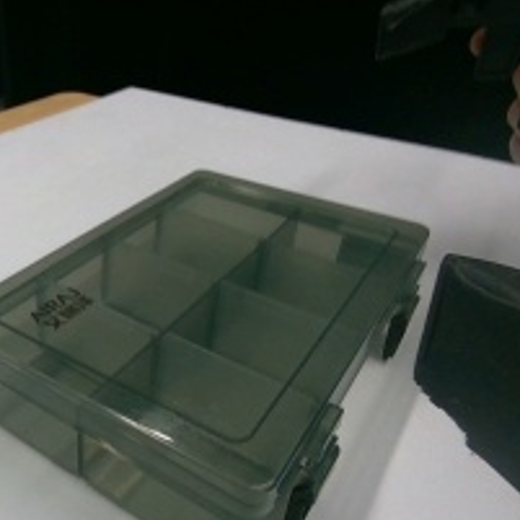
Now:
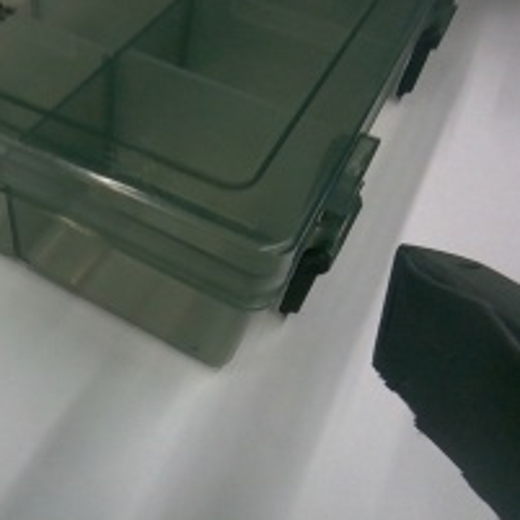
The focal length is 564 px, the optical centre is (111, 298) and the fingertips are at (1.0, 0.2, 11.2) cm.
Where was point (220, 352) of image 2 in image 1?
out of view
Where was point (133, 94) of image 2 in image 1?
[169, 366]
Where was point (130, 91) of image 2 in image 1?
[168, 364]
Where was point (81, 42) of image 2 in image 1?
[136, 325]
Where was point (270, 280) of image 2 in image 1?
[260, 509]
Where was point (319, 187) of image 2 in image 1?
[297, 442]
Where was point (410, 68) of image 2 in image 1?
[389, 339]
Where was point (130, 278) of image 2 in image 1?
[163, 499]
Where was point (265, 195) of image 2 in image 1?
[257, 447]
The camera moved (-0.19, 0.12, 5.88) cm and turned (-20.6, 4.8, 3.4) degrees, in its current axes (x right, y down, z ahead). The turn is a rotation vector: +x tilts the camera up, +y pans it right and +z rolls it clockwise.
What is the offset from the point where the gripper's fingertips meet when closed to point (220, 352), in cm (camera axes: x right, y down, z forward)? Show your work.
Same point in image 1: out of view, so can't triangulate
Estimated depth ≈ 13.7 cm
Right of the camera = (x - centre x) * depth / focal length = (220 - 111) * 13.7 / 564 = 2.6 cm
Down from the camera = (y - centre y) * depth / focal length = (352 - 298) * 13.7 / 564 = 1.3 cm
From the fingertips = (right, down, depth) - fingertips = (2.6, 1.3, 13.7) - (1.0, 0.2, 11.2) = (1.6, 1.1, 2.5) cm
Is that point where the fingertips would close? no
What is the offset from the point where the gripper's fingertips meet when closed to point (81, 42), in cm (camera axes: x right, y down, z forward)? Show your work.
Same point in image 1: (136, 325)
Lens distortion: small
With the camera's turn undone = (136, 325) rotated by (20.6, -4.8, -3.4) degrees = (84, 116)
Shift in y = 116 - 42 = 74 px
Pixels from centre = 116 - 298 = -182 px
Depth = (focal length * move down - pixels from centre * move ahead) / shift = (564 * 0.12 - (-182) * 5.88) / 74 = (67.68 - (-1070.16)) / 74 = 1137.84 / 74 = 15.4 cm
Right of the camera = (x - centre x) * depth / focal length = (81 - 111) * 15.4 / 564 = -0.8 cm
Down from the camera = (y - centre y) * depth / focal length = (42 - 298) * 15.4 / 564 = -7.0 cm
From the fingertips = (right, down, depth) - fingertips = (-0.8, -7.0, 15.4) - (1.0, 0.2, 11.2) = (-1.8, -7.2, 4.2) cm
Is that point where the fingertips would close? no
